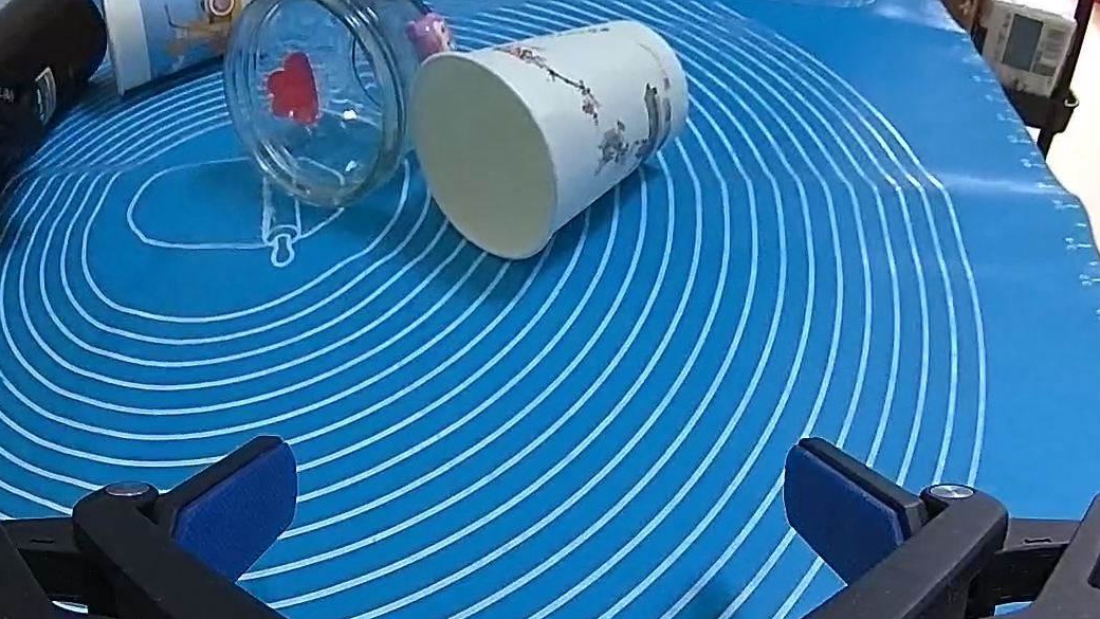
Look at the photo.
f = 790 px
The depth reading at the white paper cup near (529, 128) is 22 centimeters.
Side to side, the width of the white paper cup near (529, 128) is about 6 centimeters.
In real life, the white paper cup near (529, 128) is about 9 centimeters long.
